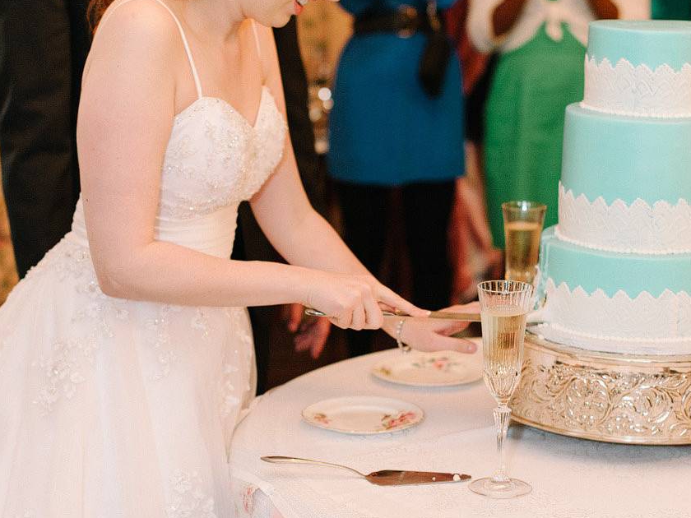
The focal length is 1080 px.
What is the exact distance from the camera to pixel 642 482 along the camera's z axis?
165 centimetres

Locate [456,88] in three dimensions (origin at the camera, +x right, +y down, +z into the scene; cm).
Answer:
(42, -65, 411)

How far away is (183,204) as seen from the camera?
1888 mm

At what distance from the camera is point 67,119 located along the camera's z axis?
2.44 metres

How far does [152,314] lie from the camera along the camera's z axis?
1862 mm

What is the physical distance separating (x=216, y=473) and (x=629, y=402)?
26.0 inches

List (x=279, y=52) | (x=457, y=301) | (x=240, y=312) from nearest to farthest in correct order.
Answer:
(x=240, y=312) → (x=279, y=52) → (x=457, y=301)

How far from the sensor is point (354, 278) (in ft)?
5.73

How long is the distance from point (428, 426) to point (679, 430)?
1.38 ft

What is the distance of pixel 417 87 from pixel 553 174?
598 mm

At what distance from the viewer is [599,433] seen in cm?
169

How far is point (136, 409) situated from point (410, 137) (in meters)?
2.49

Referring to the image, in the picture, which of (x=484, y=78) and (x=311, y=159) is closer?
(x=311, y=159)

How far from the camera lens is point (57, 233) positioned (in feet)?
8.05

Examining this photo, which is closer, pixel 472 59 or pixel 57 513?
pixel 57 513

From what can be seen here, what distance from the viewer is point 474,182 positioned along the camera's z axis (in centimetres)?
485

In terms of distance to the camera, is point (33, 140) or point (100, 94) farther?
point (33, 140)

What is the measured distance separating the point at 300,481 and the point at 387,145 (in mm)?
2556

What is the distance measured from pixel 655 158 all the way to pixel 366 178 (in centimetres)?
246

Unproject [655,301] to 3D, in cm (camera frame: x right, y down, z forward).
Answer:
(49, 7, 170)

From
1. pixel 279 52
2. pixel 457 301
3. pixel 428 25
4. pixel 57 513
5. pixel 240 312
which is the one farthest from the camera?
pixel 457 301

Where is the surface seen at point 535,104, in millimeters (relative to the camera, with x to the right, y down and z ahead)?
(701, -571, 3990)

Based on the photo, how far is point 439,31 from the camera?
400cm
